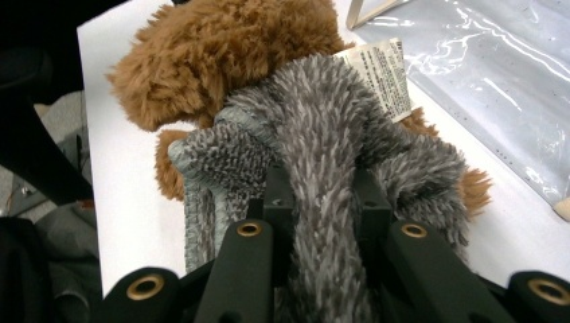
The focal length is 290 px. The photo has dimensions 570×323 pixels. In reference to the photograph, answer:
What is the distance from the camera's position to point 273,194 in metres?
0.082

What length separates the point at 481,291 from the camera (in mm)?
52

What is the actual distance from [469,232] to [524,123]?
97 mm

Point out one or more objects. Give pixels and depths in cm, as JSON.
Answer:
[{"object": "grey knit garment", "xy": [323, 141], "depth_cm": 8.9}]

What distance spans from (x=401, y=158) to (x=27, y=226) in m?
0.440

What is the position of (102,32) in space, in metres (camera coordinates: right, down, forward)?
(-0.258, -0.182, 0.411)

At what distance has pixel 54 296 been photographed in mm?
282

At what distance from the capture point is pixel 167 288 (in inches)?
2.21

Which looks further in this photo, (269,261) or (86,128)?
(86,128)

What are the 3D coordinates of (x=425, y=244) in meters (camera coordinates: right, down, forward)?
(0.031, 0.019, 0.065)

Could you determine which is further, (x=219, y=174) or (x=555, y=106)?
(x=555, y=106)

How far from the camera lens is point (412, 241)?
6.6 cm

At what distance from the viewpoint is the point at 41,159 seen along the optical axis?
0.429 m

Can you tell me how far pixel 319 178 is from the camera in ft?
0.272

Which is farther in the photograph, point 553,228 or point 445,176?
point 553,228

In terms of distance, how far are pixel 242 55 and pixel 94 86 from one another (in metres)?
0.316

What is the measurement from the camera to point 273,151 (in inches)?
4.19

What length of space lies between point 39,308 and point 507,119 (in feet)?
1.391
